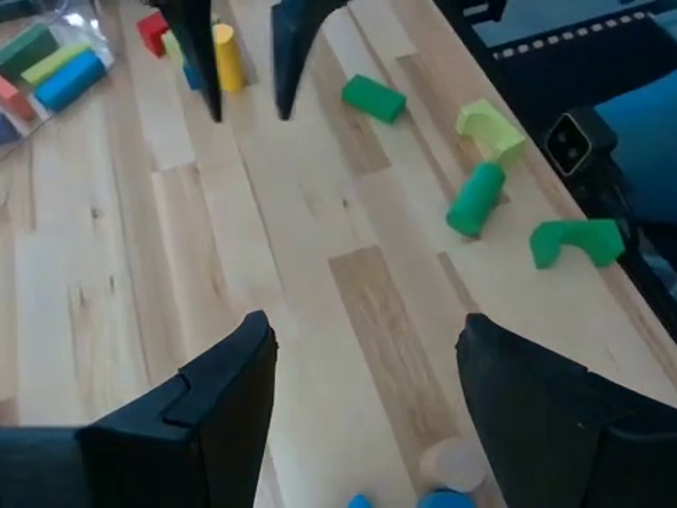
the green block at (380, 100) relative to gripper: Right 4.5 centimeters; up 4.8 centimeters; forward 38.3 centimeters
